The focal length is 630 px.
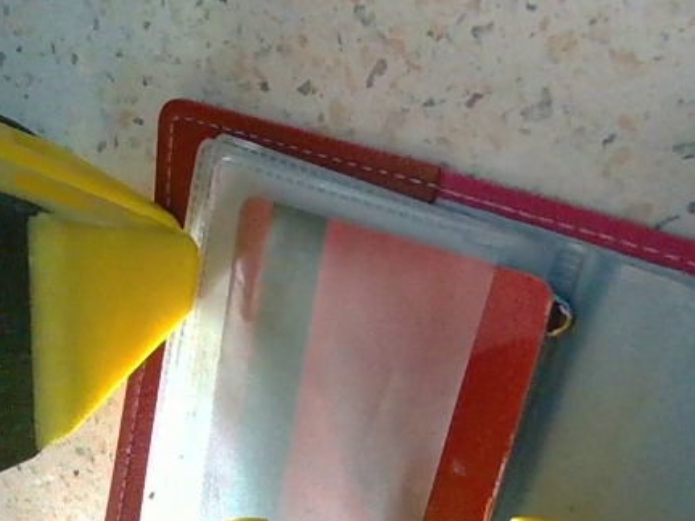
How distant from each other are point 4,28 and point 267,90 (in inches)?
2.92

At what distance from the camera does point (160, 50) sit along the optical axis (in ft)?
0.417

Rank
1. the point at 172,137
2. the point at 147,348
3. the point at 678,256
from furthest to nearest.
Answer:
the point at 172,137 > the point at 147,348 > the point at 678,256

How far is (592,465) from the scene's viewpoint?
0.094 metres

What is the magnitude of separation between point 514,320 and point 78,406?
65mm

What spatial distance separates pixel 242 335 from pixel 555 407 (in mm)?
56

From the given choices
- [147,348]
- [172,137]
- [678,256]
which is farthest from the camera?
[172,137]

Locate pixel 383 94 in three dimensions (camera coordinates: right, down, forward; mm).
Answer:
(6, -27, 105)

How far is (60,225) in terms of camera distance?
0.272 ft

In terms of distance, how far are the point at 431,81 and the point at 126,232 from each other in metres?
0.052

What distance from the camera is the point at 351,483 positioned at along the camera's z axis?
107mm

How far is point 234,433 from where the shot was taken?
4.69 inches

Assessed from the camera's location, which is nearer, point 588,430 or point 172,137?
point 588,430

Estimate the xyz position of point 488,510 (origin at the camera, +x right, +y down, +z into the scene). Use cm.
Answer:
(2.3, 4.1, 9.8)

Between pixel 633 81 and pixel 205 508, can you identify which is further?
pixel 205 508

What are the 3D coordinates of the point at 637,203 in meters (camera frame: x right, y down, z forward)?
(0.041, -0.008, 0.087)

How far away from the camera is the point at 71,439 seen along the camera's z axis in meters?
0.160

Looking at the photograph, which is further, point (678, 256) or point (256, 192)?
point (256, 192)

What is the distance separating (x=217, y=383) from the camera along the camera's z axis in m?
0.121

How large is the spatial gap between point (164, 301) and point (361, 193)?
0.124ft

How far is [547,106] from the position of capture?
92mm

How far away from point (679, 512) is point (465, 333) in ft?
0.134

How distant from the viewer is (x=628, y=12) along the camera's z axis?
85mm
